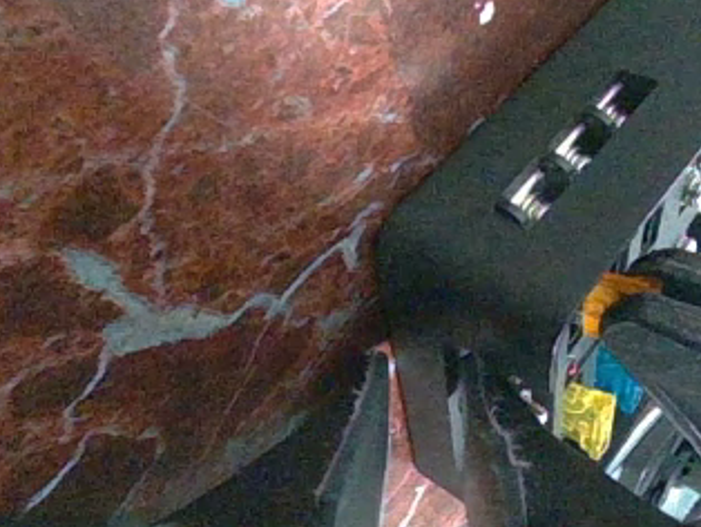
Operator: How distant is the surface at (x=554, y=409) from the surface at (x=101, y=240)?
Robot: 7.4 cm
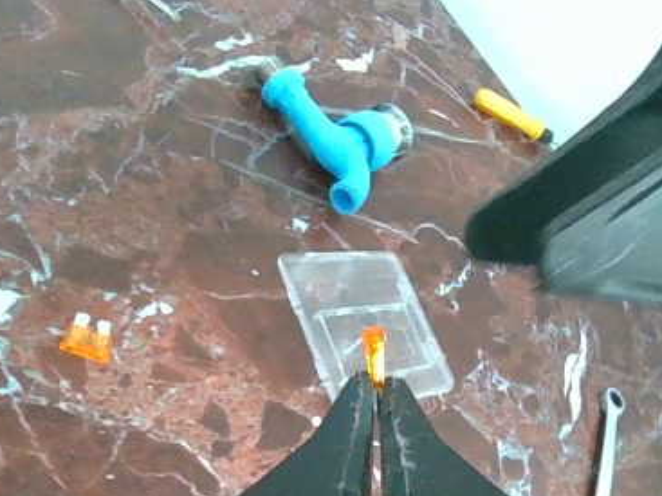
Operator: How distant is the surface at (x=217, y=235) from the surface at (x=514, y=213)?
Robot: 20.6 cm
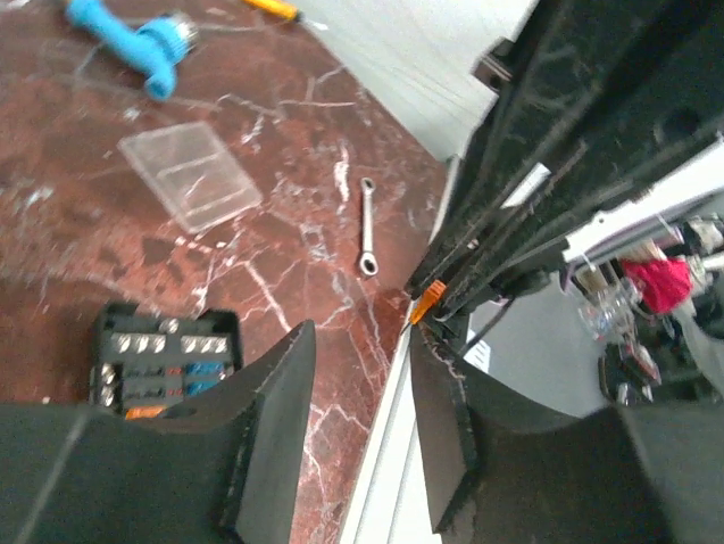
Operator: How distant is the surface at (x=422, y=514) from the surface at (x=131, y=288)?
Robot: 28.3 cm
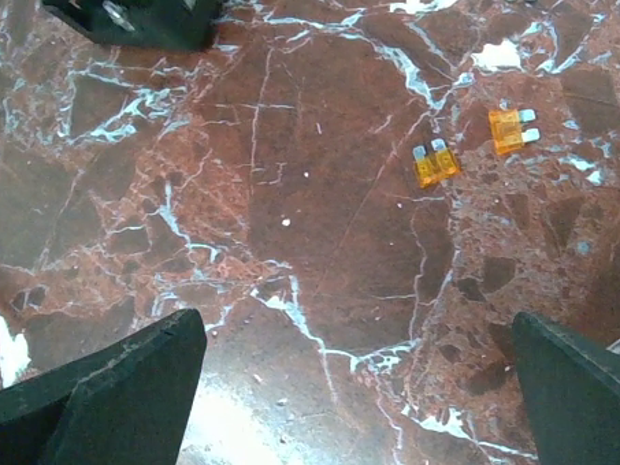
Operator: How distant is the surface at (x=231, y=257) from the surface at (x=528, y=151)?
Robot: 14.5 cm
